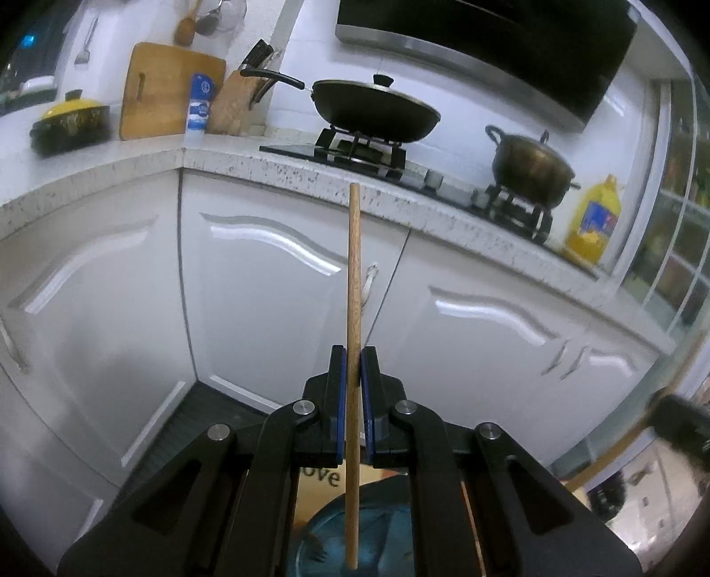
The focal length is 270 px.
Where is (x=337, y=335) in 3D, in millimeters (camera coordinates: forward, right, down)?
(543, -27, 90)

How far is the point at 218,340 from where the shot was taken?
63.9cm

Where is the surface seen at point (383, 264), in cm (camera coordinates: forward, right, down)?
(45.0, 5.3, -4.3)

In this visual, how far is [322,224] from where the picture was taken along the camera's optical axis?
0.43m

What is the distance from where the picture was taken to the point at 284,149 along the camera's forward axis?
0.46 m

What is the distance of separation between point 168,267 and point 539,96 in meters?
1.20

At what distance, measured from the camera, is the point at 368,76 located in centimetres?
72.8

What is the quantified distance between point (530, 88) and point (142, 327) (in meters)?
1.28

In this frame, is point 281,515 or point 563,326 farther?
point 563,326

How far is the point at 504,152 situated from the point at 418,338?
0.51 meters

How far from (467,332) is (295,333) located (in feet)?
1.14

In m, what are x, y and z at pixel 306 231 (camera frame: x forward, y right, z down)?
(0.447, -0.075, -0.100)

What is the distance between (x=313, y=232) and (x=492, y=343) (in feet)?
1.30

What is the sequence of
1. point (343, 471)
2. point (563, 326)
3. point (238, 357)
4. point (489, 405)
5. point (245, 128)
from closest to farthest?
point (343, 471) < point (563, 326) < point (489, 405) < point (238, 357) < point (245, 128)

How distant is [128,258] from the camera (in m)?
0.37

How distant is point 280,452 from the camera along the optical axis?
0.202 feet

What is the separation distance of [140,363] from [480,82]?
4.249 feet

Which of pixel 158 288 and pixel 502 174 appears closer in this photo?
pixel 158 288

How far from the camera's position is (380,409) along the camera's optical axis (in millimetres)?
80

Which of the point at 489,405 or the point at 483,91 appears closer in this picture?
the point at 489,405

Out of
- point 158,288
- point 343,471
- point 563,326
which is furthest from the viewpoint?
point 158,288

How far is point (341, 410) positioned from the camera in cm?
8.1

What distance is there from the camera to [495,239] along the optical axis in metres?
0.36
